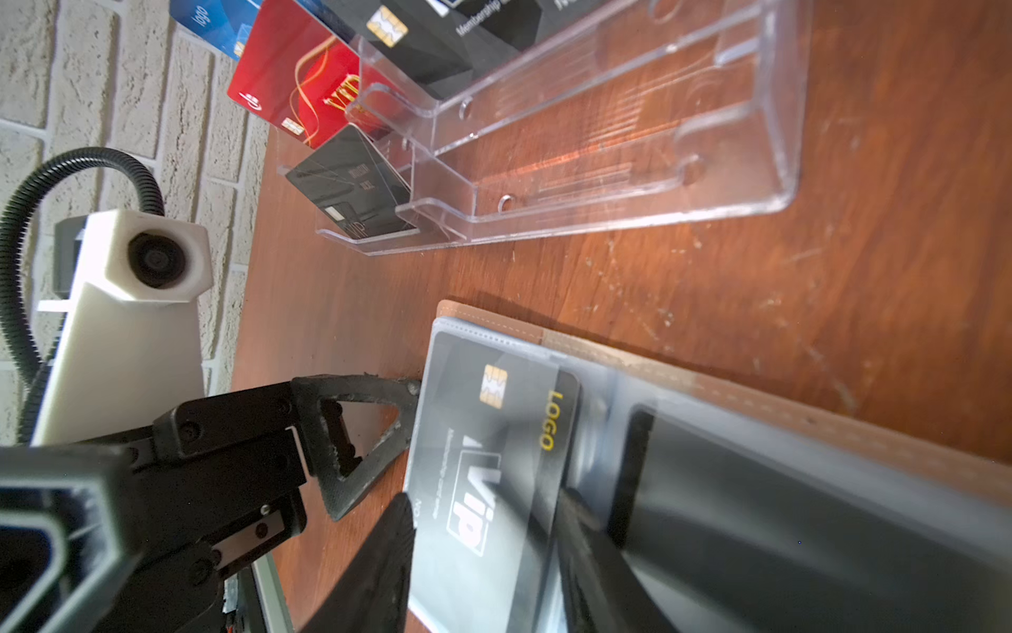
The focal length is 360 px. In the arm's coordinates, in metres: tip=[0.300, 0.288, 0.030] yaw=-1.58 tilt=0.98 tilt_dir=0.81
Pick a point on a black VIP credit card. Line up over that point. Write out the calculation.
Black VIP credit card: at (488, 439)
Going straight down, the gripper lands at: (509, 500)
Offset right in the picture ≈ -0.010 m
Offset up in the picture ≈ 0.014 m
Picture right, in the arm's axes = (cos(yaw), sin(yaw)) = (cos(-1.58), sin(-1.58)) = (-0.009, -1.000)
Picture up, in the arm's axes = (-sin(yaw), cos(yaw)) = (1.000, -0.009)
Move = offset right × picture right + offset up × picture up = -0.010 × (-0.009, -1.000) + 0.014 × (1.000, -0.009) = (0.014, 0.010) m
Target = tip + move = (0.300, 0.288) + (0.014, 0.010) = (0.314, 0.298) m
Distance to move = √(0.014² + 0.010²) = 0.017 m
Lined up before the move (within 0.02 m)? 0.017 < 0.02, so yes
